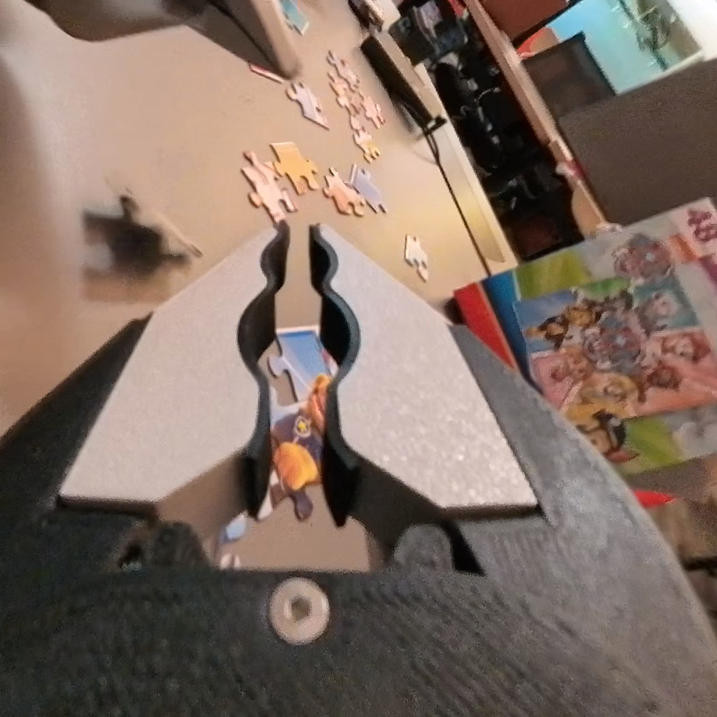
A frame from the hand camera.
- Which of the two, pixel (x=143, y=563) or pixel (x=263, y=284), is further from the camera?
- pixel (x=263, y=284)
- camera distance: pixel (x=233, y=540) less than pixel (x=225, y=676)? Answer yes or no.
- no
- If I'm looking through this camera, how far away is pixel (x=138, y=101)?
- about 8.7 inches
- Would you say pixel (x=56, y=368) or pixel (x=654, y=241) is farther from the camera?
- pixel (x=654, y=241)
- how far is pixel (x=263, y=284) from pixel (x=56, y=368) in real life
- about 4.0 inches
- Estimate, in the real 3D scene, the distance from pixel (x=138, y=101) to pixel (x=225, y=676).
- about 10.1 inches
